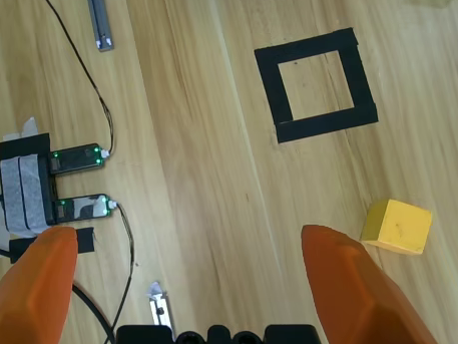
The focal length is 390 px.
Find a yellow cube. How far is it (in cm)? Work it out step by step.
Location: (398, 225)
Edges: (390, 249), (404, 203)
Span in pixels = sqrt((404 - 390)**2 + (249 - 203)**2) = 48 px
Actual span ~ 4.3 cm
Depth = focal length * actual span / span in pixels = 390 * 4.3 / 48 = 34.9 cm
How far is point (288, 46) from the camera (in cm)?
40.3
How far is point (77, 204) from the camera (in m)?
0.392
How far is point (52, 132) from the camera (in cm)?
41.1
